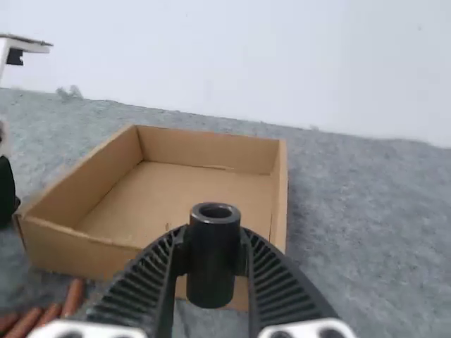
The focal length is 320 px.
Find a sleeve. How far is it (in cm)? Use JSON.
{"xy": [213, 257], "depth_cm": 11.2}
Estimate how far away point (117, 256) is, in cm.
18.2
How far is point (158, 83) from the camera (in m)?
0.452
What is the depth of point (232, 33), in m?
0.393
